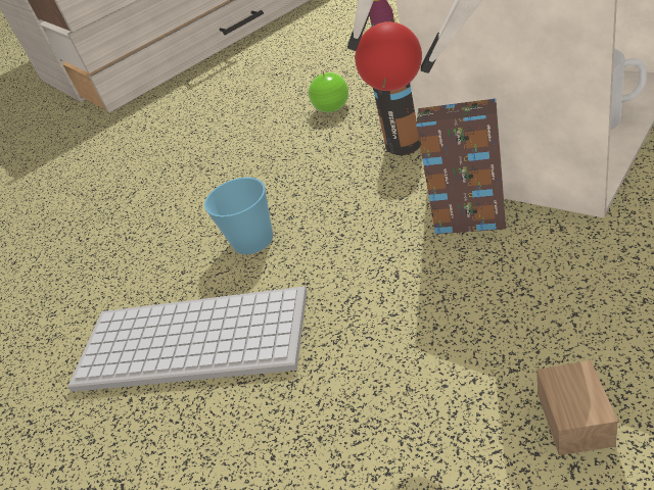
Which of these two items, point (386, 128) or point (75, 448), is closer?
point (75, 448)

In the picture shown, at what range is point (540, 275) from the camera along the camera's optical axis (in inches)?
30.51

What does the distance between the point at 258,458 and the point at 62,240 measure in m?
0.612

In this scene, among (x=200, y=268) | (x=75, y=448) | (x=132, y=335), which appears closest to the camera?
(x=75, y=448)

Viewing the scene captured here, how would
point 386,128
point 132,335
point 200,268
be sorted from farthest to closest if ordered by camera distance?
point 386,128
point 200,268
point 132,335

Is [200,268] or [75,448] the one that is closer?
[75,448]

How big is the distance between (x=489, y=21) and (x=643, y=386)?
1.409 feet

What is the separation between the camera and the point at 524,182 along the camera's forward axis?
0.858 metres

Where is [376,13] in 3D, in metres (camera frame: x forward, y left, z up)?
(1.241, -0.097, 0.451)

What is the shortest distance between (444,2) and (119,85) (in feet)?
2.975

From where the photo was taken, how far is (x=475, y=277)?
798mm

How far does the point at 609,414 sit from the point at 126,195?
88.4 cm

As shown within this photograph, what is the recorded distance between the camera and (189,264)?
0.957 m

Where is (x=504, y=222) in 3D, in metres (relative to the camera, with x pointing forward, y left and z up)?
(0.841, -0.234, 0.030)

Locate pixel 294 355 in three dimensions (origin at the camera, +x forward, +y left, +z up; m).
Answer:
(0.755, 0.038, -0.131)

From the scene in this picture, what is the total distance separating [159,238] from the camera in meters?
1.029

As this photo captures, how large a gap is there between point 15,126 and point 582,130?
131.2 cm

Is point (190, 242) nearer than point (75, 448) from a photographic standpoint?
No

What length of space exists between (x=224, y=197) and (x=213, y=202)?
0.075 ft

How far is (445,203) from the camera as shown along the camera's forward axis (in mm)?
837

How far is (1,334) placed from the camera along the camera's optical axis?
3.087ft

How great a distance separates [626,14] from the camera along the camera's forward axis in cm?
99.7

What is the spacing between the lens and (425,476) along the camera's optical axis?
0.617m
